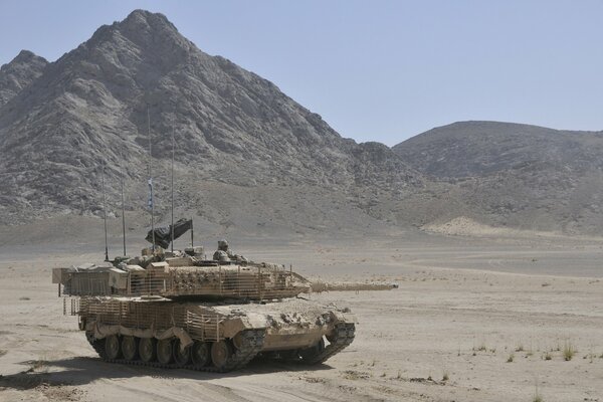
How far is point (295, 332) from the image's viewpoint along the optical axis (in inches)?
690

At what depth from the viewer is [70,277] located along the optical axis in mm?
19547

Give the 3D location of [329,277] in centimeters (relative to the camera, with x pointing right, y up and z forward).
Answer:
(148, -413, 5012)

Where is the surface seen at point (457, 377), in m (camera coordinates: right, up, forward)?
(2.78, -3.14, 16.61)

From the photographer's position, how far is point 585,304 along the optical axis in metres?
32.6

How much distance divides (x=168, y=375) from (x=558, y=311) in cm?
1660

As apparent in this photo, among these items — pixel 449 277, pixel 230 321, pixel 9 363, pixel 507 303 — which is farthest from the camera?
pixel 449 277

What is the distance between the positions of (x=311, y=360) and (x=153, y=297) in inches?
137

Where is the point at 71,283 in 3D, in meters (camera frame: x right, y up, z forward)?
(-4.81, -1.74, 19.55)

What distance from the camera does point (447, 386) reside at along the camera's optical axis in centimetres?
1556

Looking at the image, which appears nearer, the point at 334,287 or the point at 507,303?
the point at 334,287

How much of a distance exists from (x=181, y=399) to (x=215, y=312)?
8.79 ft

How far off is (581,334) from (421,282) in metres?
22.4

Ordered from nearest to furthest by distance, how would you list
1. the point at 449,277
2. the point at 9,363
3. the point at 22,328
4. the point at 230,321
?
the point at 230,321, the point at 9,363, the point at 22,328, the point at 449,277

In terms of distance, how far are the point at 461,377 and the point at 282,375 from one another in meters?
3.28

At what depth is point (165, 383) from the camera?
53.7ft

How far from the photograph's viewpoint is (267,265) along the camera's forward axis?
19.3 meters

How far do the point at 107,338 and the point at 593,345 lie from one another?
10716 mm

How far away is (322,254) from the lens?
76500 millimetres

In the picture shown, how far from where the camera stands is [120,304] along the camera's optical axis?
19.4 meters

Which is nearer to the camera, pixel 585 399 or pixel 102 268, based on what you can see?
pixel 585 399

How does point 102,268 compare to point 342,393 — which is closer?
point 342,393

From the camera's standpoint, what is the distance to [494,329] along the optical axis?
25.0 m
